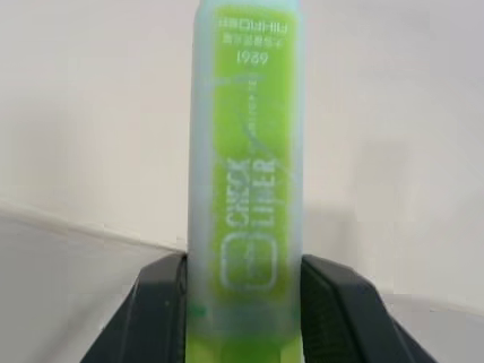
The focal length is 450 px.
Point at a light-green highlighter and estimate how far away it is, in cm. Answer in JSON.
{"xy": [247, 193], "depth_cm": 8.8}
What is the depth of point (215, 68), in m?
0.091
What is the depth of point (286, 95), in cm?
9.1
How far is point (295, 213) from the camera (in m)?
0.089
